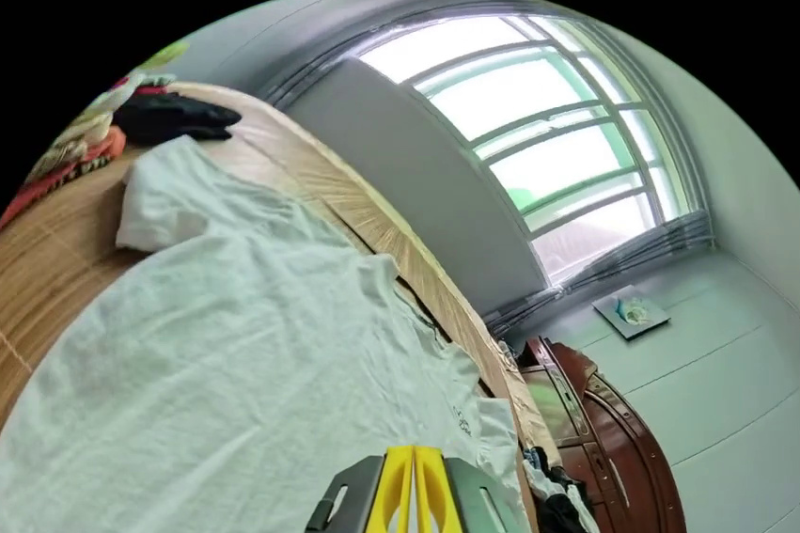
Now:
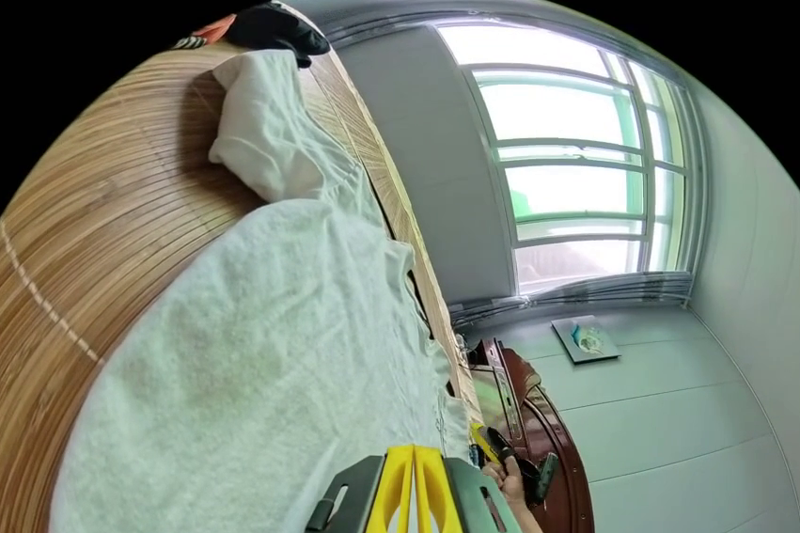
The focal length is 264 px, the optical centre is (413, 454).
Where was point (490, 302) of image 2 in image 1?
[525, 301]
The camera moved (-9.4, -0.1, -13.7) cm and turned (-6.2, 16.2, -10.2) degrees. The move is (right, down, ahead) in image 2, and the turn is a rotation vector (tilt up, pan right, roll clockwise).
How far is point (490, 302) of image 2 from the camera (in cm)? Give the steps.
In image 1: (525, 301)
Lens distortion: too large to triangulate
Depth ≈ 296.4 cm
